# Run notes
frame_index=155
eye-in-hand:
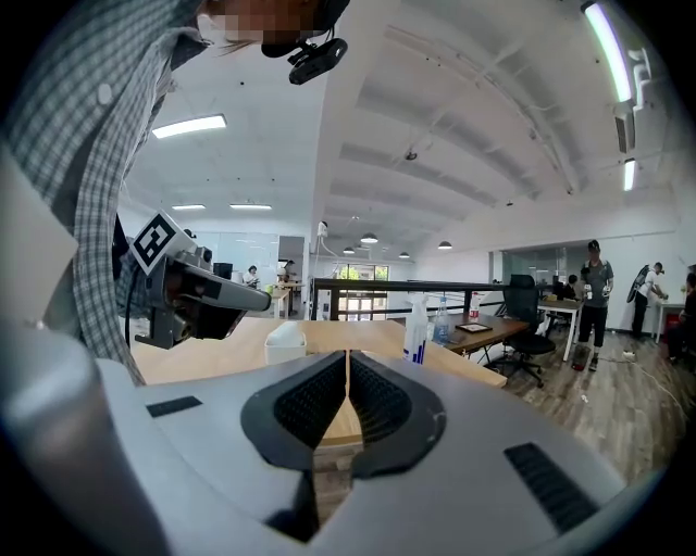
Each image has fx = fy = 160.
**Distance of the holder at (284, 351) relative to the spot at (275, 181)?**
Just about 16.6 ft.

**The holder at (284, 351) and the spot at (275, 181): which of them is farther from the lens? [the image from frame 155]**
The spot at (275, 181).

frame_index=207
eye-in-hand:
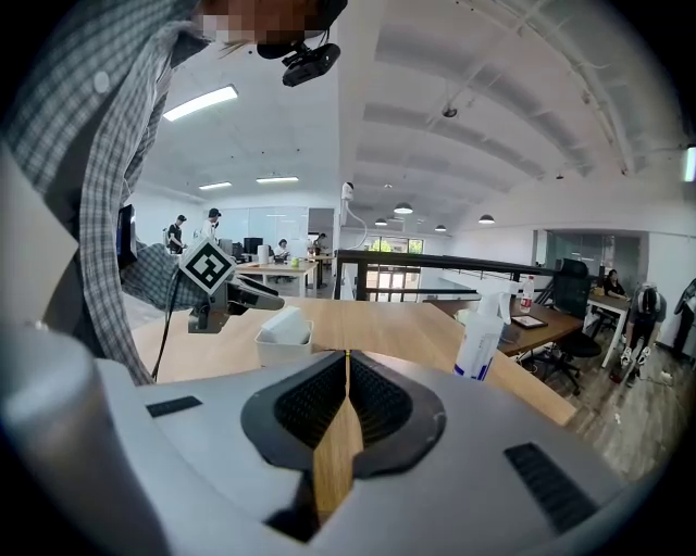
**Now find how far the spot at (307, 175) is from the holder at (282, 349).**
Approximately 18.3 ft.

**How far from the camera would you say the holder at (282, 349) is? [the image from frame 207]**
1.1 ft or so.

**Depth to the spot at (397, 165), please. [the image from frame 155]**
It's roughly 11.3 ft from the lens.

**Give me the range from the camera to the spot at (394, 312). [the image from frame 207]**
Roughly 2.4 ft.

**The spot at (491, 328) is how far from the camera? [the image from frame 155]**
Maybe 2.8 ft.

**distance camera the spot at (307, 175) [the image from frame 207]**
15.4 ft from the camera.

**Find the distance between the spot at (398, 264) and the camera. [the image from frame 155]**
Approximately 21.1 ft.

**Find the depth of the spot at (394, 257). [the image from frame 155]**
About 20.8 ft.

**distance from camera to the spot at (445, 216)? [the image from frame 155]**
Close to 18.0 ft.

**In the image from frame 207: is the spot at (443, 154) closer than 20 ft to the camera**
Yes.

